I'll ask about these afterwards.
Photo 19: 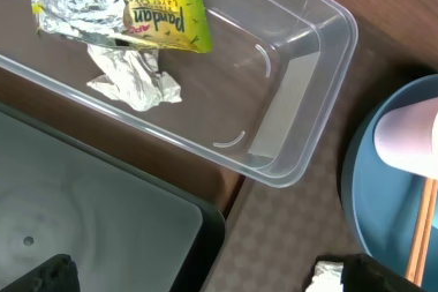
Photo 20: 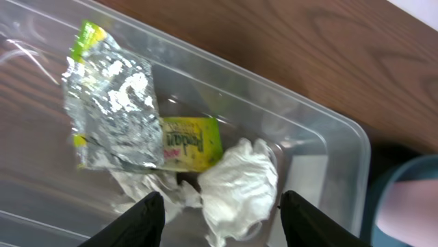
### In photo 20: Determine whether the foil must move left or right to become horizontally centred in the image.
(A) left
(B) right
B

